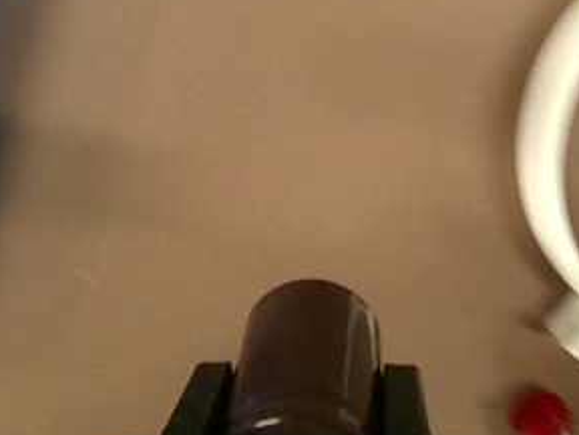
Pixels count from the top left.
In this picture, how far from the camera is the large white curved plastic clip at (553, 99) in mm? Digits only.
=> 259
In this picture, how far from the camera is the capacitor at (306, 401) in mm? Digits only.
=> 136
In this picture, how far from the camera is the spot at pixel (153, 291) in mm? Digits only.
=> 310
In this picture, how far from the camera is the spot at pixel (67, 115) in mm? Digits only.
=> 287
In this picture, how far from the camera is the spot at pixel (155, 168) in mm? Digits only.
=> 293
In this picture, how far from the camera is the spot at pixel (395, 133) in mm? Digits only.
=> 286
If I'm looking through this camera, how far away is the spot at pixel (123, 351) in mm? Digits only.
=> 319
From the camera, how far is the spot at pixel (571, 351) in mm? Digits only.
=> 289
